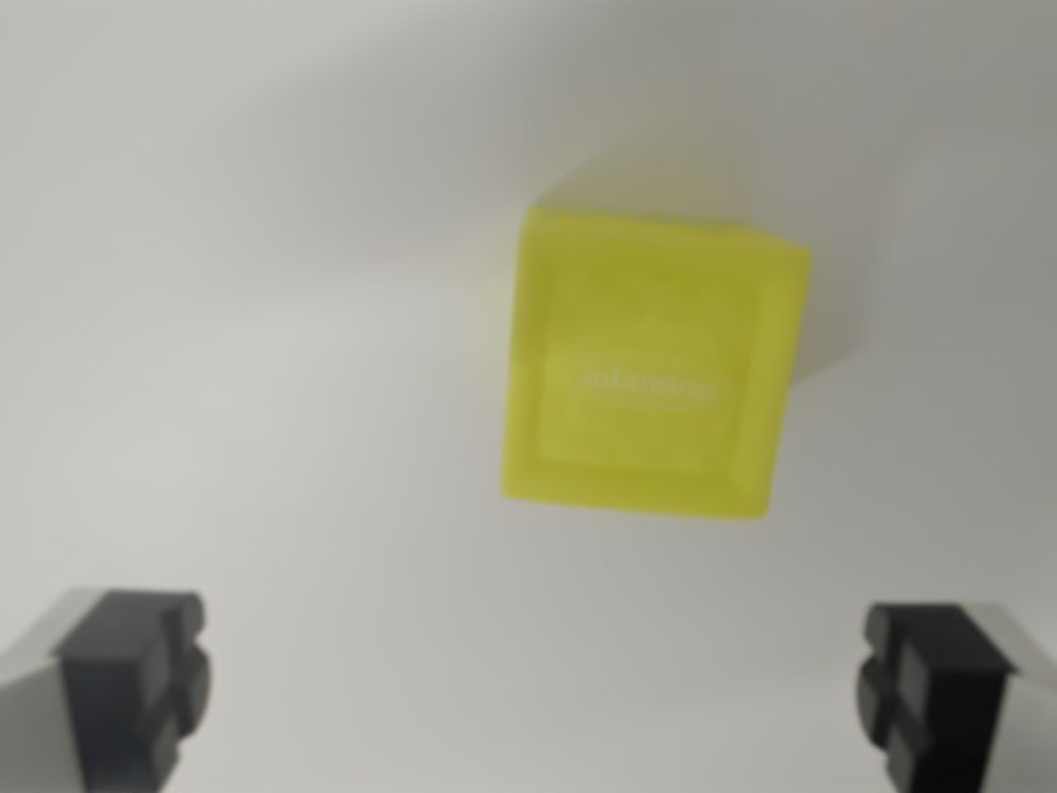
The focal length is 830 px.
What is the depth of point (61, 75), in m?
0.193
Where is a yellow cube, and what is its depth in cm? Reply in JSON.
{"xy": [654, 346], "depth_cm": 15.7}
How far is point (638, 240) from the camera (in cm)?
15.3
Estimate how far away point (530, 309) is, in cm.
15.3
